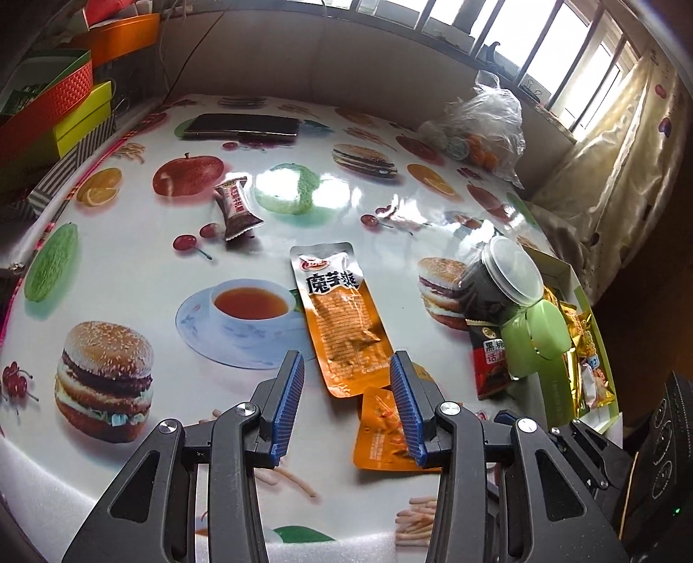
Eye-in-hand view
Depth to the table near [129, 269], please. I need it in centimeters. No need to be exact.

16

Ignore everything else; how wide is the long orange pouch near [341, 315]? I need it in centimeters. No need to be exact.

5

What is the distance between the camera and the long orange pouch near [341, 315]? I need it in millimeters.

183

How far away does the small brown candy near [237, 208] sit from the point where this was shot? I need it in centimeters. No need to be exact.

20

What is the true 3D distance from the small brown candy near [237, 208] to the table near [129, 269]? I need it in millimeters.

104

